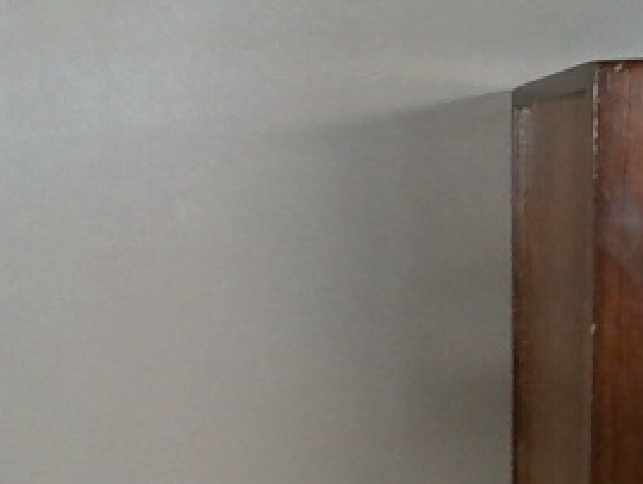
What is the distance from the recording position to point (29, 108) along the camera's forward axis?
61.2cm

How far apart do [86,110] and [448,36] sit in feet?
0.79

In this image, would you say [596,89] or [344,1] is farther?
[344,1]

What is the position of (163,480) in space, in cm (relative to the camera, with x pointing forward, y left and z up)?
(63.3, 11.1, -16.6)

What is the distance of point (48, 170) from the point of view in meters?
0.61

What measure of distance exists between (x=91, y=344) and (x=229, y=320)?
0.319 ft

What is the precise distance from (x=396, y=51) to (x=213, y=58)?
11.8 centimetres

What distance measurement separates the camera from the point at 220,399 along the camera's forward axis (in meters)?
0.63

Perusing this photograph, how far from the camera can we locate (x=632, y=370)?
402mm

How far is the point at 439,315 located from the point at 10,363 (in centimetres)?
29.6

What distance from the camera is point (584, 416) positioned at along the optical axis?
1.365ft

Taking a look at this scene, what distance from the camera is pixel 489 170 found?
0.60 meters

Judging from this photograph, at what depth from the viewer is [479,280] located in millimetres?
612

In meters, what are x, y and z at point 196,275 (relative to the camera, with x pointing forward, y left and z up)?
(0.619, 0.084, -0.023)

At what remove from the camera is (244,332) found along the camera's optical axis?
0.62m

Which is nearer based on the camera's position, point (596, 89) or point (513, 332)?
point (596, 89)

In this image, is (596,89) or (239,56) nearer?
(596,89)

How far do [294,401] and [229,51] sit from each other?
0.775 feet

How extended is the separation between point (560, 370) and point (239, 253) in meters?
0.24

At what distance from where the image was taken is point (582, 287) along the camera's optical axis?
41.9 cm

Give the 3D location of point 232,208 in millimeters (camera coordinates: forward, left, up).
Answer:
(613, 60, 21)
